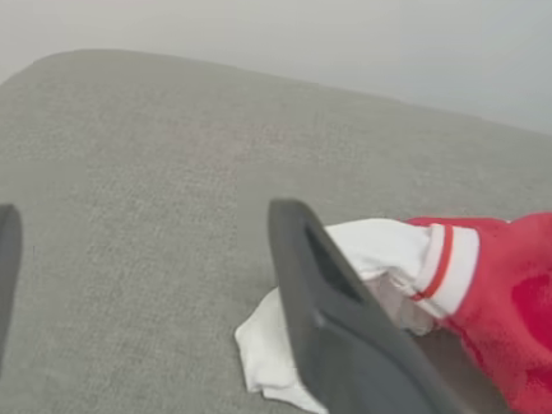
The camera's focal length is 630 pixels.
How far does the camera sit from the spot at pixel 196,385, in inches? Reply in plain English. The spot at pixel 196,385 sits 11.0 inches from the camera.
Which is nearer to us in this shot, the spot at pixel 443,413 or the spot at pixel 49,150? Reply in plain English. In the comparison between the spot at pixel 443,413 and the spot at pixel 49,150, the closer to the camera is the spot at pixel 443,413.
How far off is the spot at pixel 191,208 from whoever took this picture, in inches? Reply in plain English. From the viewpoint of this photo, the spot at pixel 191,208 is 14.7 inches away.
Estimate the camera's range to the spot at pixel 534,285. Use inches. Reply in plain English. From where the picture was taken, the spot at pixel 534,285 is about 11.1 inches away.
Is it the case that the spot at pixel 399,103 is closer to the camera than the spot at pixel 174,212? nope
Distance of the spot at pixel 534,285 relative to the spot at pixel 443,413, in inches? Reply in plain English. As the crow flies, the spot at pixel 443,413 to the spot at pixel 534,285 is 9.0 inches.
